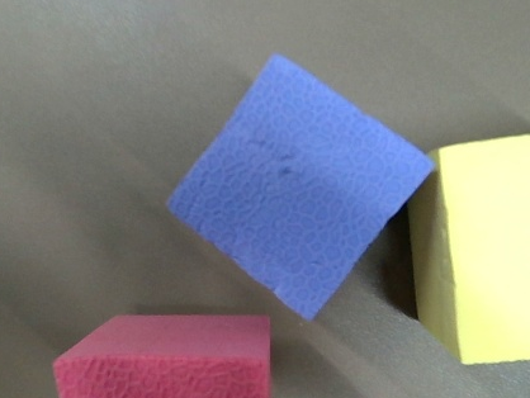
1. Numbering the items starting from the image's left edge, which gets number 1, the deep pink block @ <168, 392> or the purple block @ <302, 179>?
the deep pink block
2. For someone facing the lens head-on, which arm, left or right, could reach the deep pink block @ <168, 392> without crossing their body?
right
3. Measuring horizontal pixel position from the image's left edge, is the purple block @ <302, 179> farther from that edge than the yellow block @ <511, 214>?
no
